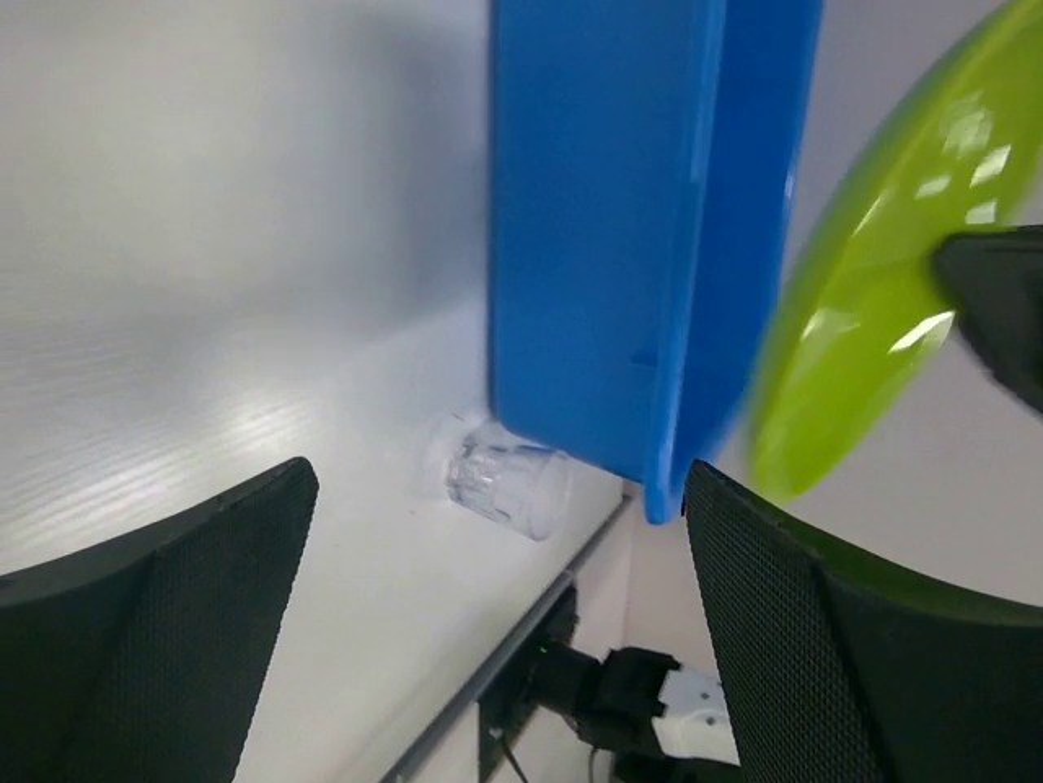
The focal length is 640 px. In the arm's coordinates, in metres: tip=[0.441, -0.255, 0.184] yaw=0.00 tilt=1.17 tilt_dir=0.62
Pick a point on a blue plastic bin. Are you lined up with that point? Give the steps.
Blue plastic bin: pixel (649, 118)
Spot straight below the gripper: (89, 373)
Gap right in the picture ~ 0.236 m
Gap up in the picture ~ 0.097 m
Picture right, in the arm's axes = (cos(yaw), sin(yaw)) = (cos(0.00), sin(0.00)) = (1.000, 0.000)
Picture up, in the arm's axes = (-sin(yaw), cos(yaw)) = (0.000, 1.000)
Move = gap right * picture right + gap up * picture up = 0.236 * (1.000, 0.000) + 0.097 * (0.000, 1.000) = (0.236, 0.097) m
Target = tip + move = (0.441, -0.255) + (0.236, 0.097) = (0.677, -0.158) m
Length of the move = sqrt(0.236**2 + 0.097**2) = 0.255 m
Lined up (within 0.02 m)? 0.255 >= 0.02, so no
